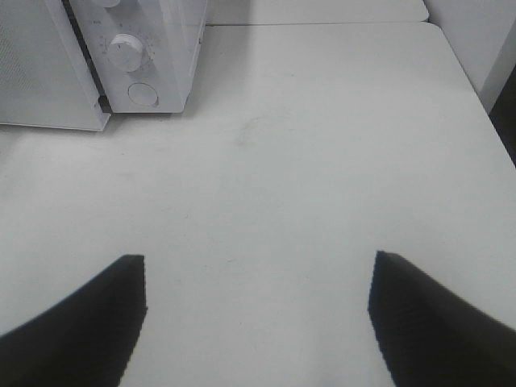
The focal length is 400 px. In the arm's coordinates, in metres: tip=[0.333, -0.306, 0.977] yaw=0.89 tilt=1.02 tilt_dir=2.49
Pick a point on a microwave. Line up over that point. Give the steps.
Microwave: at (81, 60)
Going straight down, the gripper lands: below the image
Error right in the image ~ -0.204 m
Error up in the image ~ 0.350 m
Image right, in the arm's axes = (cos(yaw), sin(yaw)) = (cos(0.89), sin(0.89)) = (0.629, 0.777)
Image up, in the arm's axes = (-sin(yaw), cos(yaw)) = (-0.777, 0.629)
Move = error right * image right + error up * image up = -0.204 * (0.629, 0.777) + 0.350 * (-0.777, 0.629) = (-0.400, 0.062) m
Goal = tip + move = (0.333, -0.306) + (-0.400, 0.062) = (-0.067, -0.244) m
Length of the move = sqrt((-0.400)**2 + 0.062**2) = 0.405 m
Lined up to begin with (within 0.02 m)? 0.405 >= 0.02, so no
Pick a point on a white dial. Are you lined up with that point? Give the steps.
White dial: at (126, 50)
Going straight down, the gripper lands: below the image
Error right in the image ~ -0.141 m
Error up in the image ~ 0.328 m
Image right, in the arm's axes = (cos(yaw), sin(yaw)) = (cos(0.89), sin(0.89)) = (0.629, 0.777)
Image up, in the arm's axes = (-sin(yaw), cos(yaw)) = (-0.777, 0.629)
Move = error right * image right + error up * image up = -0.141 * (0.629, 0.777) + 0.328 * (-0.777, 0.629) = (-0.344, 0.097) m
Goal = tip + move = (0.333, -0.306) + (-0.344, 0.097) = (-0.011, -0.209) m
Length of the move = sqrt((-0.344)**2 + 0.097**2) = 0.357 m
Lined up (within 0.02 m)? 0.357 >= 0.02, so no
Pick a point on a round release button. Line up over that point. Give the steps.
Round release button: at (142, 94)
Going straight down, the gripper lands: below the image
Error right in the image ~ -0.143 m
Error up in the image ~ 0.341 m
Image right, in the arm's axes = (cos(yaw), sin(yaw)) = (cos(0.89), sin(0.89)) = (0.629, 0.777)
Image up, in the arm's axes = (-sin(yaw), cos(yaw)) = (-0.777, 0.629)
Move = error right * image right + error up * image up = -0.143 * (0.629, 0.777) + 0.341 * (-0.777, 0.629) = (-0.355, 0.103) m
Goal = tip + move = (0.333, -0.306) + (-0.355, 0.103) = (-0.022, -0.203) m
Length of the move = sqrt((-0.355)**2 + 0.103**2) = 0.370 m
Lined up to begin with (within 0.02 m)? 0.370 >= 0.02, so no
